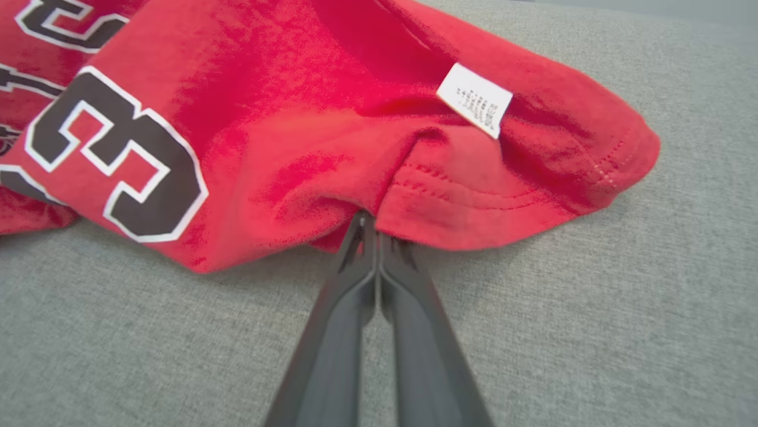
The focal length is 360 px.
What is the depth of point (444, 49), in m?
0.144
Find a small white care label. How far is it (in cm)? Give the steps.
Position in the image: (472, 95)
Edge pixels: (445, 77), (502, 115)
Apparent size = √((502 − 445)² + (115 − 77)²) = 69 px
Actual size ≈ 2.6 cm
Distance from the camera = focal length × actual size ÷ apparent size = 360 × 2.6 ÷ 69 = 13.6 cm
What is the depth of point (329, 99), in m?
0.167
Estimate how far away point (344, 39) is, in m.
0.164
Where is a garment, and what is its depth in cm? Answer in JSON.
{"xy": [181, 95], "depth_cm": 14.6}
